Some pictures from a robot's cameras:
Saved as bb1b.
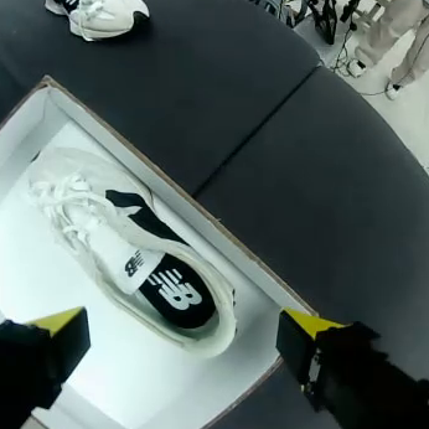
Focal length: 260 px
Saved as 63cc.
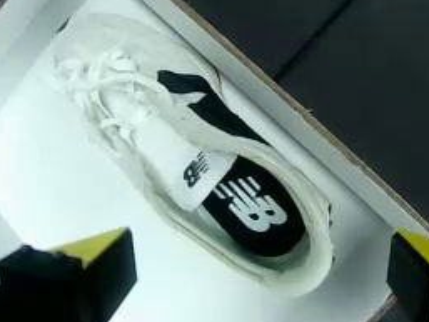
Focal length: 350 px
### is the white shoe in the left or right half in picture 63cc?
left

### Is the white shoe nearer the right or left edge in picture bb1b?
right

